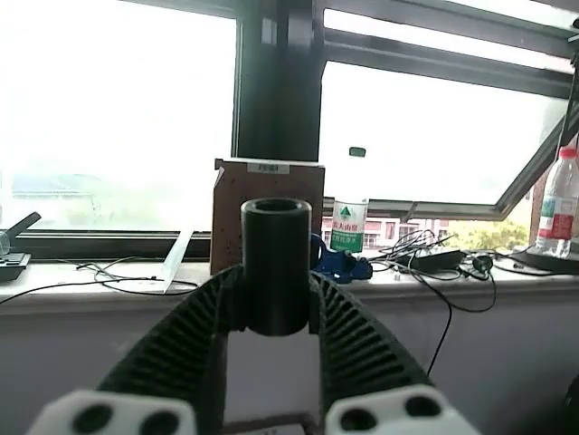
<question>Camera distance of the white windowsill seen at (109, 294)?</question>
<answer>around 0.590 m</answer>
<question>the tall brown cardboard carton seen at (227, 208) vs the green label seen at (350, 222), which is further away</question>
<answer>the green label</answer>
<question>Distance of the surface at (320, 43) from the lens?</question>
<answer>around 0.741 m</answer>
